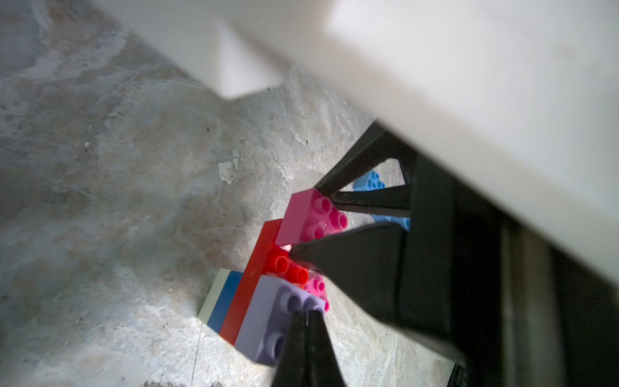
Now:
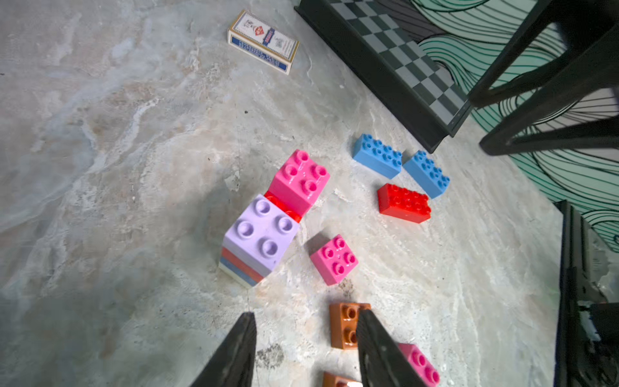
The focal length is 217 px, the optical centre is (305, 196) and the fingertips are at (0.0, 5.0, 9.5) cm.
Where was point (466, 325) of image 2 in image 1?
[389, 382]
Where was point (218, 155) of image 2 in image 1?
[220, 129]
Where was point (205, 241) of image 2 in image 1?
[171, 237]
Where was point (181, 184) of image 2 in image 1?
[162, 150]
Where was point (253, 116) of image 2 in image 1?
[274, 98]
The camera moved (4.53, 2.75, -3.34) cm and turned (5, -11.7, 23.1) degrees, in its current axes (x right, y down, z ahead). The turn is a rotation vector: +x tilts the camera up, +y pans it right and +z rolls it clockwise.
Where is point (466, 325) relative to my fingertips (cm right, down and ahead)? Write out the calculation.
Match in image 1: (389, 382)
Lens distortion: small, but non-square pixels can throw off triangulation
Depth ≈ 24.5 cm
Right of the camera ≈ 18.3 cm
Down from the camera ≈ 13.6 cm
Offset = (right, down, depth) - fingertips = (18.3, 13.6, 24.5) - (0.0, 5.0, 9.5) = (18.3, 8.6, 15.0) cm
Would closing now pinch that exact spot? no
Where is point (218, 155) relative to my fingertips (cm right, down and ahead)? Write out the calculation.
Match in image 1: (220, 129)
Lens distortion: small
With the camera's turn undone = (220, 129) rotated by (-5, 11.7, -23.1) degrees = (254, 179)
Disparity in x = 254 - 218 = 36 px
Pixels from centre = 254 - 305 = -51 px
Depth = (focal length * move right - pixels from centre * move ahead) / disparity = (217 * 4.53 - (-51) * (-3.34)) / 36 = (983.01 - 170.34) / 36 = 812.67 / 36 = 22.6 cm
Right of the camera ≈ -9.1 cm
Down from the camera ≈ -4.0 cm
Offset = (right, down, depth) - fingertips = (-9.1, -4.0, 22.6) - (0.0, 5.0, 9.5) = (-9.1, -9.0, 13.1) cm
Would closing now pinch that exact spot? no
